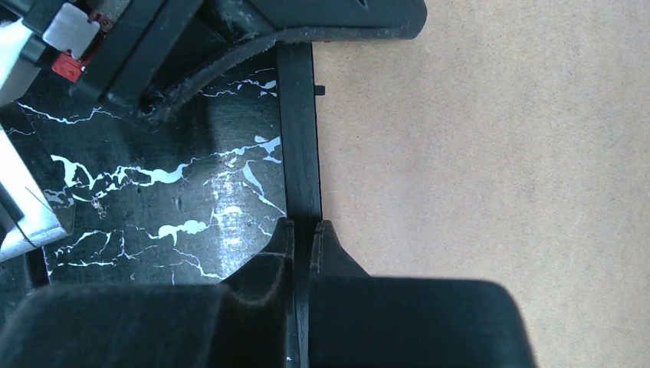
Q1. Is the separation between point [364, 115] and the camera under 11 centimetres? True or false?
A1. false

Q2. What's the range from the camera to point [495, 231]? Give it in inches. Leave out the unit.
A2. 7.4

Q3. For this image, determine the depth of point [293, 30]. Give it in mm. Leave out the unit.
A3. 106

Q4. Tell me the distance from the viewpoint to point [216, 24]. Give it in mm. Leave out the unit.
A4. 88

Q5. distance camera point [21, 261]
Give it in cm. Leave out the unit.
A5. 19.9

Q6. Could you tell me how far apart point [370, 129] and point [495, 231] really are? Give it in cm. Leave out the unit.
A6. 9.1

